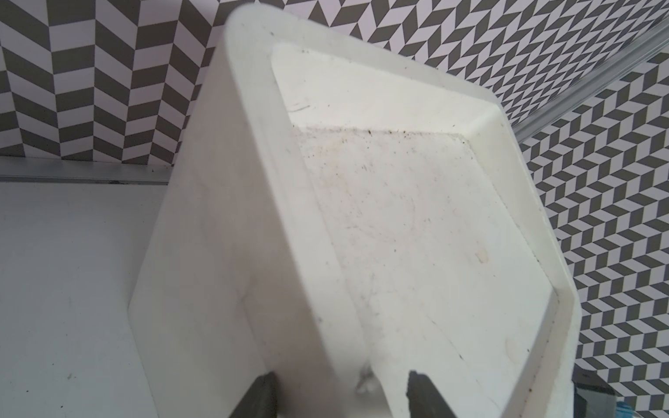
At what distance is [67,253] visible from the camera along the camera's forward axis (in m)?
0.262

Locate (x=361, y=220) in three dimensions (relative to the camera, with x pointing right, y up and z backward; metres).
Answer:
(0.014, -0.006, -0.154)

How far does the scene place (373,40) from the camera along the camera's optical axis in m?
0.337

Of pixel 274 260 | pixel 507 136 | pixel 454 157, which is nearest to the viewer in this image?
pixel 274 260

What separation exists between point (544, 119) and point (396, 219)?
0.674 meters

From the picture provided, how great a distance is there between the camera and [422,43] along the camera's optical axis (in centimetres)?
36.7

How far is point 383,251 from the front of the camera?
155 mm

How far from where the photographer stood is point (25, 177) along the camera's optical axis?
0.277 metres

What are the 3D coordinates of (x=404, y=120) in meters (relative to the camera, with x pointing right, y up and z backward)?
(0.048, 0.055, -0.200)

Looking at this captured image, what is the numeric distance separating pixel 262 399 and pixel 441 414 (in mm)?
46

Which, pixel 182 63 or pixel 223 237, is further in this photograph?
pixel 182 63

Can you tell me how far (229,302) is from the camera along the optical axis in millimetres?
107

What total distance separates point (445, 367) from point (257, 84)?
151mm

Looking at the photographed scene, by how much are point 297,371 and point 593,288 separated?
764 millimetres

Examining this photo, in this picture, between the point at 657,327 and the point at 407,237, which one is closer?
the point at 407,237

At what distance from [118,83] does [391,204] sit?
266 mm

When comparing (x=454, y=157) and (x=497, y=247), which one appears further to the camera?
(x=454, y=157)

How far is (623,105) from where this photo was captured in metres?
0.577

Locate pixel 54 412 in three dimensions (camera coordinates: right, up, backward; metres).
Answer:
(-0.211, -0.143, -0.213)

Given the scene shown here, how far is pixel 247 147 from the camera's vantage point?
0.092m

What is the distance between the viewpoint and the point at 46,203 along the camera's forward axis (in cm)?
27.1

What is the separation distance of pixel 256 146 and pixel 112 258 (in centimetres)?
27.9

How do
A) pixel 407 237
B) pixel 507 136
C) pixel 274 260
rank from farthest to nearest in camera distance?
pixel 507 136 → pixel 407 237 → pixel 274 260
